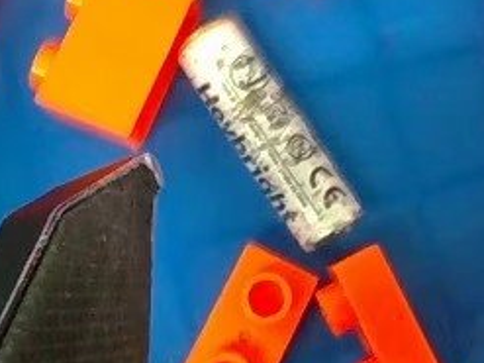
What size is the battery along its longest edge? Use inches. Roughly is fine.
2
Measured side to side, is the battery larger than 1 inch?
no
